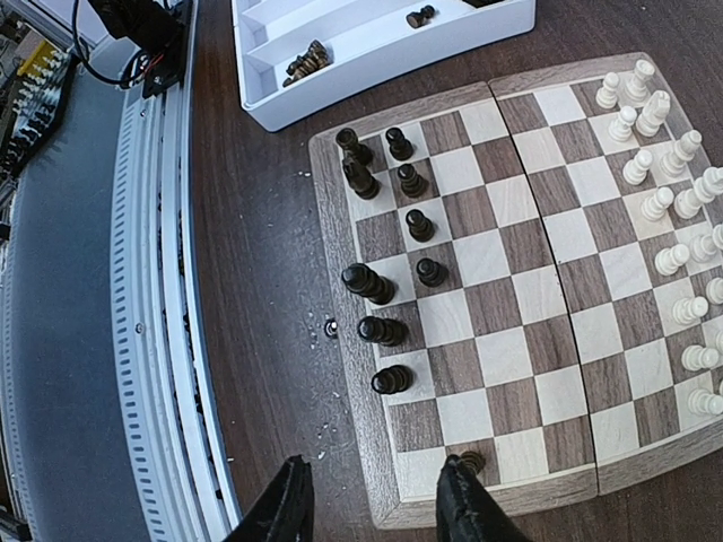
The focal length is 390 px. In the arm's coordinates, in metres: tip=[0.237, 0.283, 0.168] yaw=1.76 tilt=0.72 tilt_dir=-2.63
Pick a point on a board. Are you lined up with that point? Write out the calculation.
Board: at (546, 347)
Spot straight below the gripper: (434, 415)
Offset right in the image ≈ 0.068 m
Offset up in the image ≈ 0.037 m
Image right, in the arm's axes = (cos(yaw), sin(yaw)) = (cos(1.76), sin(1.76)) = (-0.188, 0.982)
Image up, in the arm's axes = (-sin(yaw), cos(yaw)) = (-0.982, -0.188)
Move = offset right × image right + offset up × image up = 0.068 × (-0.188, 0.982) + 0.037 × (-0.982, -0.188) = (-0.049, 0.060) m
Goal = tip + move = (0.237, 0.283) + (-0.049, 0.060) = (0.188, 0.343) m
Length of the move = √((-0.049)² + 0.060²) = 0.077 m
Lined up (within 0.02 m)? 0.077 ≥ 0.02, so no
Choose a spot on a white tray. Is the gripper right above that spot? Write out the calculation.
White tray: at (367, 36)
Spot straight below the gripper: (434, 415)
Offset right in the image ≈ -0.038 m
Offset up in the image ≈ 0.326 m
Image right, in the arm's axes = (cos(yaw), sin(yaw)) = (cos(1.76), sin(1.76)) = (-0.188, 0.982)
Image up, in the arm's axes = (-sin(yaw), cos(yaw)) = (-0.982, -0.188)
Move = offset right × image right + offset up × image up = -0.038 × (-0.188, 0.982) + 0.326 × (-0.982, -0.188) = (-0.313, -0.099) m
Goal = tip + move = (0.237, 0.283) + (-0.313, -0.099) = (-0.076, 0.184) m
Length of the move = √((-0.313)² + (-0.099)²) = 0.328 m
Lined up (within 0.02 m)? 0.328 ≥ 0.02, so no
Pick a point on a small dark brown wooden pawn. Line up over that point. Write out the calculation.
Small dark brown wooden pawn: at (420, 225)
Spot straight below the gripper: (434, 415)
Offset right in the image ≈ 0.001 m
Offset up in the image ≈ 0.110 m
Image right, in the arm's axes = (cos(yaw), sin(yaw)) = (cos(1.76), sin(1.76)) = (-0.188, 0.982)
Image up, in the arm's axes = (-sin(yaw), cos(yaw)) = (-0.982, -0.188)
Move = offset right × image right + offset up × image up = 0.001 × (-0.188, 0.982) + 0.110 × (-0.982, -0.188) = (-0.108, -0.020) m
Goal = tip + move = (0.237, 0.283) + (-0.108, -0.020) = (0.129, 0.263) m
Length of the move = √((-0.108)² + (-0.020)²) = 0.110 m
Lined up before the move (within 0.02 m)? 0.110 ≥ 0.02, so no
